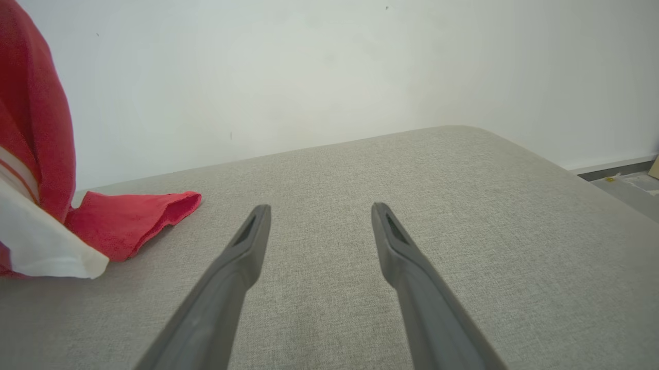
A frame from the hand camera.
- Depth check: is the surface at <481, 200> in front of the surface at <124, 105> from the camera's point of view? Write 1 for yes and 0 for no.
- 1
- Depth check: is the surface at <507, 20> in front of the surface at <599, 210> from the camera's point of view? Write 1 for yes and 0 for no.
- 0
- Depth check: is the surface at <330, 72> in front of the surface at <273, 178> from the camera's point of view? Write 1 for yes and 0 for no.
- 0
- Range to the surface at <120, 250>, in metres? Roughly is fine. Tell me briefly.
- 0.23 metres from the camera.
- In the actual world, the surface at <273, 178> is how far from the surface at <599, 210>, in metres? Roughly is fine. Tell me briefly.
- approx 0.36 metres
